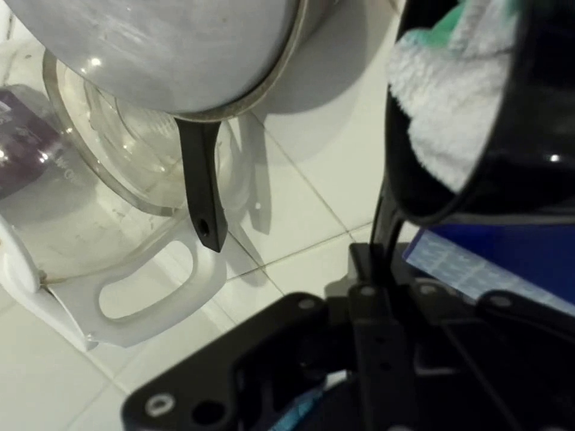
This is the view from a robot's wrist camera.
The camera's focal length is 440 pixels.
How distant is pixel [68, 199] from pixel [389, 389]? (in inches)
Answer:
10.1 in
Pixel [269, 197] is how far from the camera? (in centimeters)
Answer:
32.4 cm
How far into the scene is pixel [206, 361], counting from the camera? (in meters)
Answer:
0.098 m
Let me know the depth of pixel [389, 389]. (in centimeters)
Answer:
8.0 cm
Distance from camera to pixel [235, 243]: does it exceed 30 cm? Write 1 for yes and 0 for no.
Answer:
1
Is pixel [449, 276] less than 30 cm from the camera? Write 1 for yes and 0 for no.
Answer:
1
